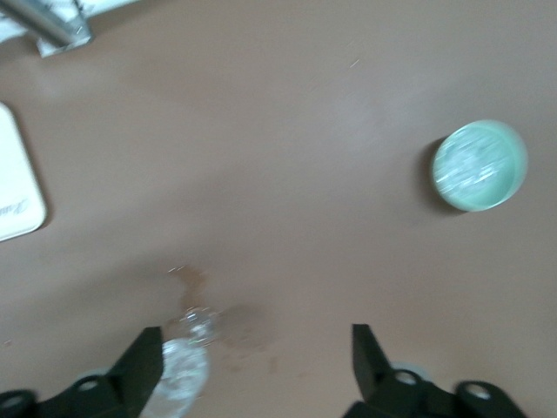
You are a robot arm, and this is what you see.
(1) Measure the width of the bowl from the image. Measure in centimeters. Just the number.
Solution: 13.4
